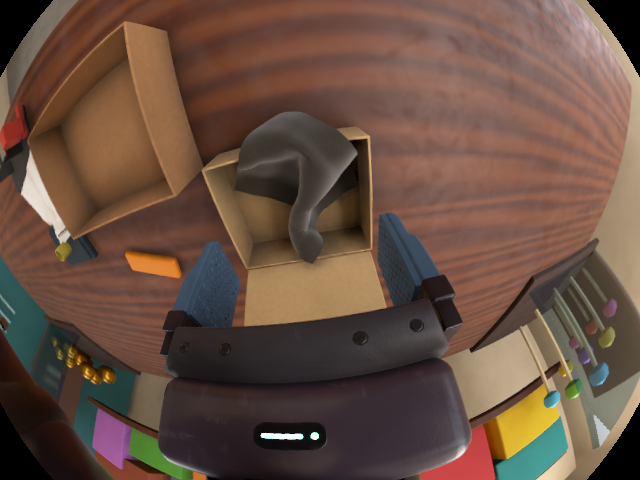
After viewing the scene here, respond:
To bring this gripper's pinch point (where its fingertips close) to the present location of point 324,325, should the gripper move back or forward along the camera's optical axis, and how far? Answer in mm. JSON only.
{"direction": "back", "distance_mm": 67}

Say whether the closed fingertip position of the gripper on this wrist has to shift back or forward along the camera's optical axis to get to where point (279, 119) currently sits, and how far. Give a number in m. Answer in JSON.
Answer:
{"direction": "forward", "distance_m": 0.019}

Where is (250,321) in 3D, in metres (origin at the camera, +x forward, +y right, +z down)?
(0.190, -0.067, 0.078)

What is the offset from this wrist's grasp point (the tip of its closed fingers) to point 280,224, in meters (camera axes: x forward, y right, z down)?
(0.117, -0.035, -0.025)

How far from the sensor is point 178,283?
306 mm

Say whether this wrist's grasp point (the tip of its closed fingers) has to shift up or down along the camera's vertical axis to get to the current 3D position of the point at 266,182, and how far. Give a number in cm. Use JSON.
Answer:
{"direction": "up", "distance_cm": 6.5}

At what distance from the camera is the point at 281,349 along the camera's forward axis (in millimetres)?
58

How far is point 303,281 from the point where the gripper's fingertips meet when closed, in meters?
0.089

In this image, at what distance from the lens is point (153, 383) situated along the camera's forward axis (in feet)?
4.660

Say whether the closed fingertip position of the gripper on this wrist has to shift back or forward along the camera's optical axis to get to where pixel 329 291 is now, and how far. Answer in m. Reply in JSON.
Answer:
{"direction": "forward", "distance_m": 0.071}

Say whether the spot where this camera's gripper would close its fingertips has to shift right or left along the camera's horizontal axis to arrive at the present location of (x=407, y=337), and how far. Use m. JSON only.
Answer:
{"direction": "right", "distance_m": 0.037}

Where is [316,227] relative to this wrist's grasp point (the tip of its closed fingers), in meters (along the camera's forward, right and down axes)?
(0.124, 0.007, -0.022)

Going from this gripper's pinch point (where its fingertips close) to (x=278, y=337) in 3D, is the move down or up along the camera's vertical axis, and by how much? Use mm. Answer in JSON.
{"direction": "down", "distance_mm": 23}

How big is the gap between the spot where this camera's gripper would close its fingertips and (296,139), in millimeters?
79

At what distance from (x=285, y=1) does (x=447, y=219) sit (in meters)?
0.317

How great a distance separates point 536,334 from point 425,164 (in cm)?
268.1

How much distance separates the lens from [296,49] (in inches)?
5.31

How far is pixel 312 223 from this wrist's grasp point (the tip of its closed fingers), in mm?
105

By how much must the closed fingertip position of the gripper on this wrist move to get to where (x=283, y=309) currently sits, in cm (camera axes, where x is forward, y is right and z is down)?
(6.5, -2.3, 5.9)

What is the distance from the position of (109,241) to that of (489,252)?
67.5cm
